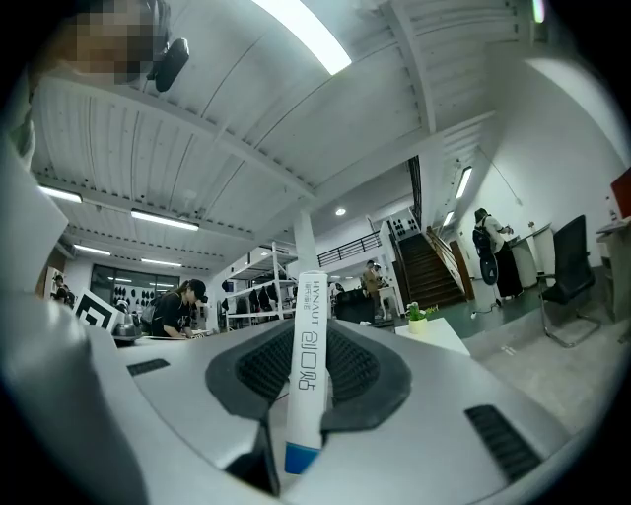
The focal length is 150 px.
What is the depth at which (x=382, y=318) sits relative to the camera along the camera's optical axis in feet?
10.943

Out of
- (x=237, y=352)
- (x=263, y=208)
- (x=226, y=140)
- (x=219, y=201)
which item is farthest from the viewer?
(x=263, y=208)

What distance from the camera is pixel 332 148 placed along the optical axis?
1799 millimetres

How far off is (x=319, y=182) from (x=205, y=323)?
6.052 m

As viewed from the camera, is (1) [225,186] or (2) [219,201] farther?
(2) [219,201]

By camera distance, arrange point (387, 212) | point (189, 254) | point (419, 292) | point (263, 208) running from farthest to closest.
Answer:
1. point (387, 212)
2. point (189, 254)
3. point (419, 292)
4. point (263, 208)

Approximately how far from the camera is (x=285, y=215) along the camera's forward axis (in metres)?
2.881

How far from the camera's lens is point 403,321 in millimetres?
2610

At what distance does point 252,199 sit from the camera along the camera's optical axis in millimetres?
2475

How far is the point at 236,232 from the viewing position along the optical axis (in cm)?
320.9

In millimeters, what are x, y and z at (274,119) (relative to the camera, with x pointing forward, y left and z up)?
(1313, 421, 1417)

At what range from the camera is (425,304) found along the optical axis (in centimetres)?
286.9

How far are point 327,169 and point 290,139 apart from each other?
2.493 ft

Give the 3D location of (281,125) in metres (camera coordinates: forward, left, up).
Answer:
(1.395, 0.357, 1.397)

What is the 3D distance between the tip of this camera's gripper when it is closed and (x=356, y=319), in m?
1.876

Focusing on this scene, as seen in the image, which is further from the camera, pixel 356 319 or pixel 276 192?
pixel 276 192

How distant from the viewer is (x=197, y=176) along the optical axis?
1717mm

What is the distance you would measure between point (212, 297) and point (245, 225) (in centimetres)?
386.4

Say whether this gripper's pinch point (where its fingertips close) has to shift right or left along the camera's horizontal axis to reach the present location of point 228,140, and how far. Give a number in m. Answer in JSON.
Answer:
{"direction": "left", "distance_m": 0.910}

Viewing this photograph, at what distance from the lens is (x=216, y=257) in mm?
4539

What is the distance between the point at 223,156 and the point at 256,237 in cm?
210.0

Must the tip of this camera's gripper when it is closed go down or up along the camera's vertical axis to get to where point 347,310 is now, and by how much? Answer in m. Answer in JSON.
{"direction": "down", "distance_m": 0.730}

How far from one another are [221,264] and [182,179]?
3.867 m

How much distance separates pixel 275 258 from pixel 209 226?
1.864m

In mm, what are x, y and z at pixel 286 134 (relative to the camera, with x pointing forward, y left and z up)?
(1515, 316, 1362)

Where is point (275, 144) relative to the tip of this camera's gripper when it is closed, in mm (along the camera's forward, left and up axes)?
(1505, 458, 1352)

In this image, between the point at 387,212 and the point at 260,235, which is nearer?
the point at 260,235
